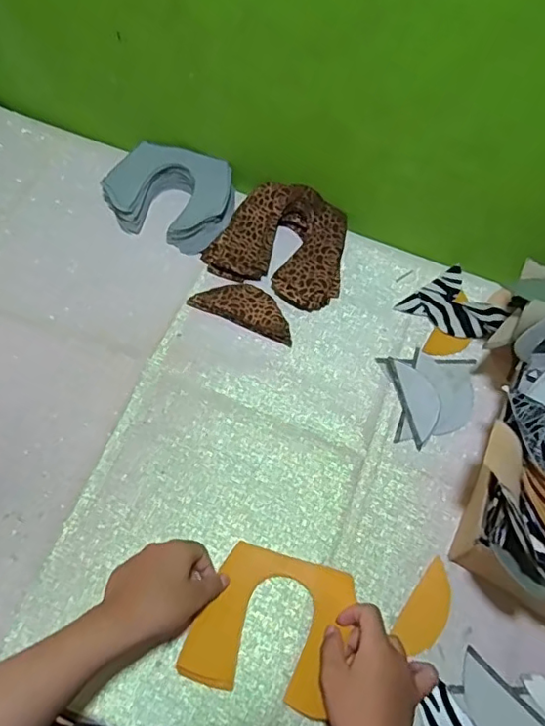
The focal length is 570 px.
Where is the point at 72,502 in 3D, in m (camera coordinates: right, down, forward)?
(-0.201, 0.140, 0.574)

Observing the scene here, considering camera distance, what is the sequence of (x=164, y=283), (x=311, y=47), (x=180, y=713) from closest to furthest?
1. (x=180, y=713)
2. (x=311, y=47)
3. (x=164, y=283)

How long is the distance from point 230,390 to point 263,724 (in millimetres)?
319

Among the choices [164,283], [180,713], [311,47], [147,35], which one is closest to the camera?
[180,713]

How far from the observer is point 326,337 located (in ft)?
2.20

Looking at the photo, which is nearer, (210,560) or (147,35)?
(210,560)

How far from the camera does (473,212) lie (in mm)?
632

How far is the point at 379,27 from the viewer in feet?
1.67

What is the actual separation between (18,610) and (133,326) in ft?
1.03

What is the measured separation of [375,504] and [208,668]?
223 millimetres

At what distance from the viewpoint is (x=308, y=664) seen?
1.691ft

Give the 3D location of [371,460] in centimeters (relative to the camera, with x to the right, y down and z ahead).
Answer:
(10.6, 10.4, 60.9)

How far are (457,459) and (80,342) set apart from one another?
0.44 meters

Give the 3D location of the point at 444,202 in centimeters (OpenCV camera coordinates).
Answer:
(19.3, -18.0, 63.8)

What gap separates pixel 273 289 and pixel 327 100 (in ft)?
0.70

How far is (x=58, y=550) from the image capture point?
0.55 m

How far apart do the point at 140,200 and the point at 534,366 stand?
1.628 ft

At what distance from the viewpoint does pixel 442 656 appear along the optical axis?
1.730 ft

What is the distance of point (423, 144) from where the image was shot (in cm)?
58.6

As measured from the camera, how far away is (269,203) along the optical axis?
709 mm

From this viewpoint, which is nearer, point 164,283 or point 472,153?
point 472,153

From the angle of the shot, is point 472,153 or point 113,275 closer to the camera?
point 472,153

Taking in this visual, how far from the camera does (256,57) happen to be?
22.66 inches
